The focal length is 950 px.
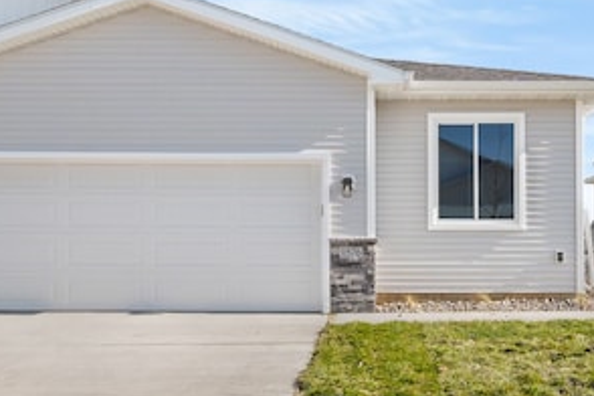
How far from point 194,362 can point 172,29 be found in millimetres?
5341

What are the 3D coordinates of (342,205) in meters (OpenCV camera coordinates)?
(0.62, 0.09, 12.72)

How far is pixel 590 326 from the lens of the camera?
9.89 m

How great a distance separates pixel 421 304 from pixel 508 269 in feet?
4.52

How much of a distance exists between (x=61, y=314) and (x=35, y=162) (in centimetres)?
207

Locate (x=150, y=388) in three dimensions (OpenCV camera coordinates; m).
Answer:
(-1.20, 1.58, 8.07)

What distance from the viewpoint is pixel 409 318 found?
11631 millimetres

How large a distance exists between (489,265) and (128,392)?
6.92m

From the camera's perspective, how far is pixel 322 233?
41.7 ft

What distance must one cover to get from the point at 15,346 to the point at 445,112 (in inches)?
260

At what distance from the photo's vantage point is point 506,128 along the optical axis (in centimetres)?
1343

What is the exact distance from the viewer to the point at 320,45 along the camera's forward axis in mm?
12424

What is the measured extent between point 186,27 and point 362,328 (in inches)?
193

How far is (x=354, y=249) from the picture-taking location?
12.6 meters

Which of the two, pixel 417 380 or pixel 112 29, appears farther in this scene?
pixel 112 29

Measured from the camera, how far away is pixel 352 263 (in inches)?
496

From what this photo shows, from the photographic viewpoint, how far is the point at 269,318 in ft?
39.6

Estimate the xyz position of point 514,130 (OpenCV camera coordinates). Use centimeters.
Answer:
(314, -97, 1341)

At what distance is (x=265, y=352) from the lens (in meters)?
9.55
